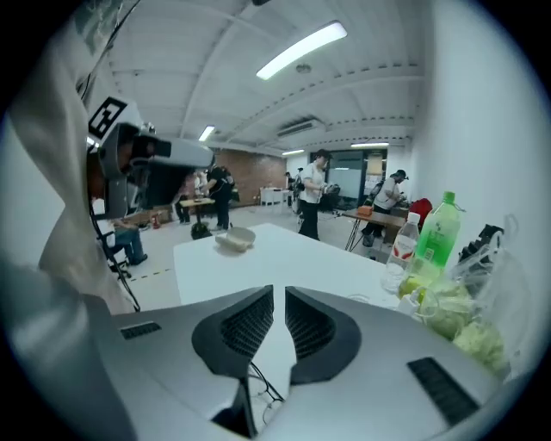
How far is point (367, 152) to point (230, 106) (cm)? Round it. 459 centimetres
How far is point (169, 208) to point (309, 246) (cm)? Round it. 467 centimetres
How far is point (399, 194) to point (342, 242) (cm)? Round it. 144 centimetres
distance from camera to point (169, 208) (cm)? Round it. 342 centimetres
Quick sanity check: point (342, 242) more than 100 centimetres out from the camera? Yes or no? yes
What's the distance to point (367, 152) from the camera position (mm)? 3851 millimetres
